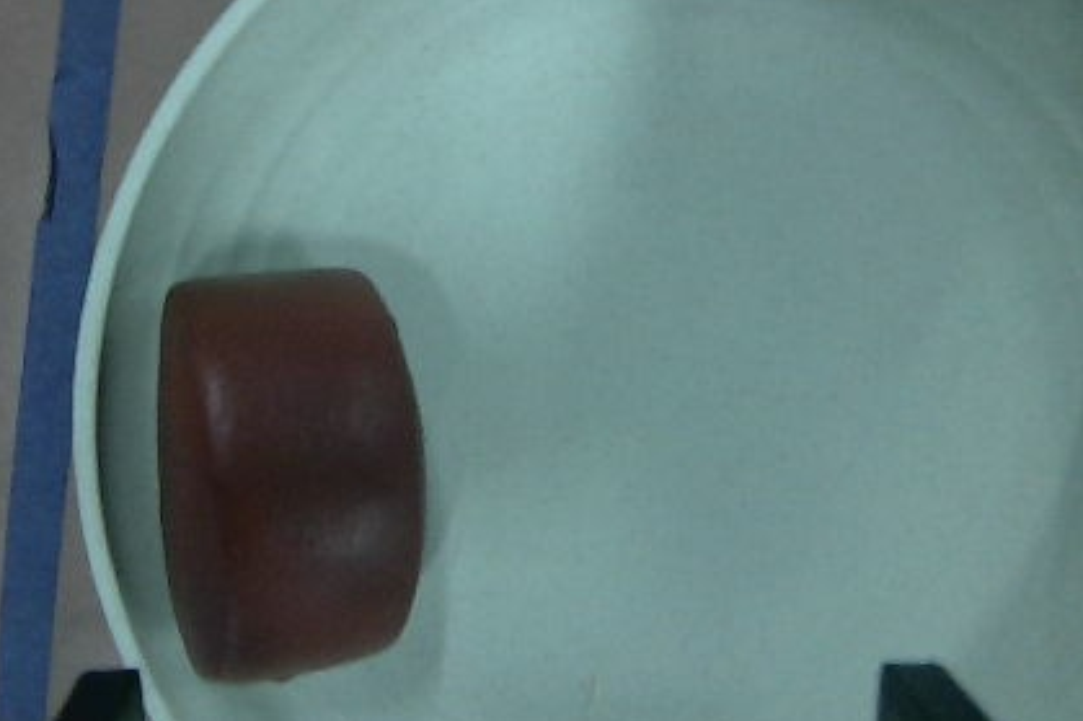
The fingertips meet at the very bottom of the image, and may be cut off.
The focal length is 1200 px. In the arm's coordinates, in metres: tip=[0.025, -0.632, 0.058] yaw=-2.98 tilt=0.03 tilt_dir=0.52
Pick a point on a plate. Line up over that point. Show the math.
Plate: at (756, 125)
Spot straight below the gripper: (489, 561)
Gap right in the image ≈ 0.045 m
Gap up in the image ≈ 0.075 m
Image right, in the arm's axes = (cos(yaw), sin(yaw)) = (cos(-2.98), sin(-2.98)) = (-0.987, -0.161)
Image up, in the arm's axes = (-sin(yaw), cos(yaw)) = (0.161, -0.987)
Move = gap right * image right + gap up * image up = 0.045 * (-0.987, -0.161) + 0.075 * (0.161, -0.987) = (-0.032, -0.081) m
New position = tip + move = (0.025, -0.632) + (-0.032, -0.081) = (-0.007, -0.713) m
Length of the move = sqrt((-0.032)^2 + (-0.081)^2) = 0.087 m
Lined up to begin with (within 0.02 m)? 0.087 >= 0.02, so no
